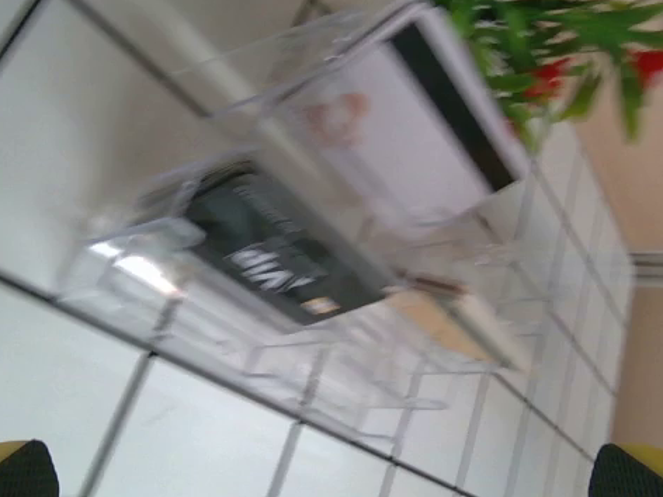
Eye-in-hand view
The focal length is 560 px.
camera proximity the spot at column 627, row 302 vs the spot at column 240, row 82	spot at column 240, row 82
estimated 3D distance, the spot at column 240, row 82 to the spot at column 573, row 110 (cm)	15.8
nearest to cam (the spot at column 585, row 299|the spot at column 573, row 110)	spot at column 573, row 110
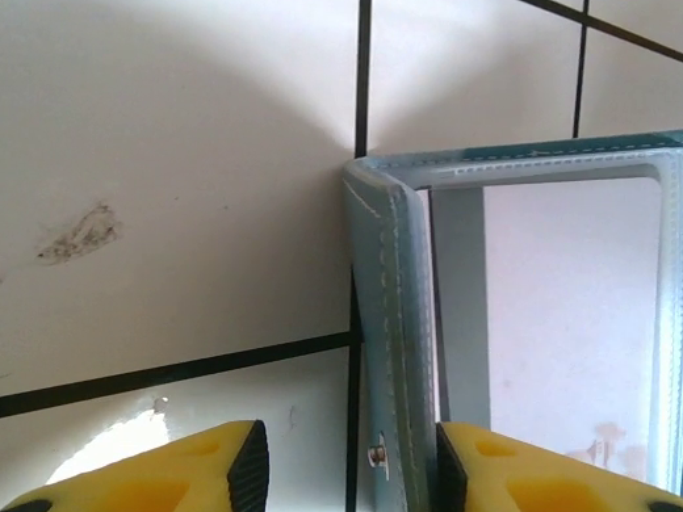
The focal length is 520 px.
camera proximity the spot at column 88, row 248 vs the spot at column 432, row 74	spot at column 88, row 248
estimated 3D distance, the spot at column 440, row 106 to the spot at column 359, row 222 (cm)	5.5
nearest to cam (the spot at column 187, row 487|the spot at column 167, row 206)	spot at column 187, row 487
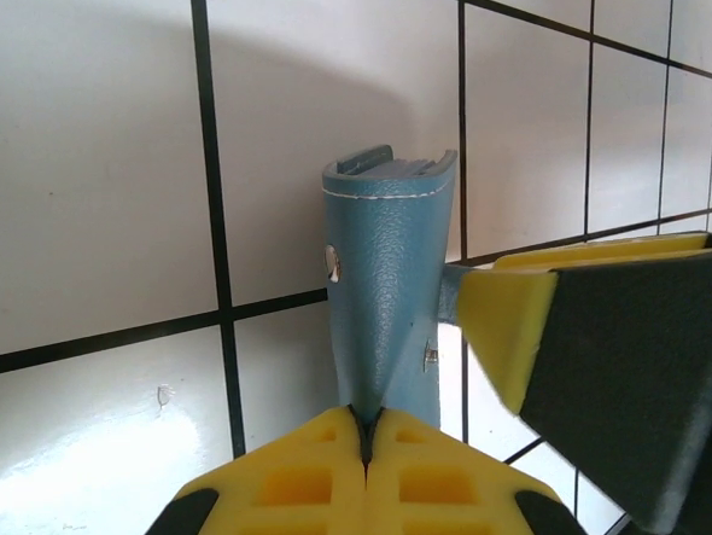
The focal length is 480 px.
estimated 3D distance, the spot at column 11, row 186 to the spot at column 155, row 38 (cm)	4.6
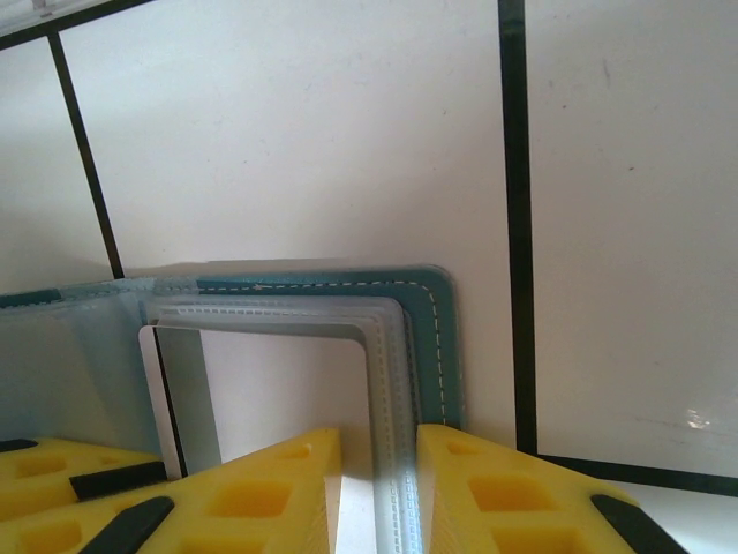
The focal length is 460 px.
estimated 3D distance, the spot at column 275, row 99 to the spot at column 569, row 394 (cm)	7.9
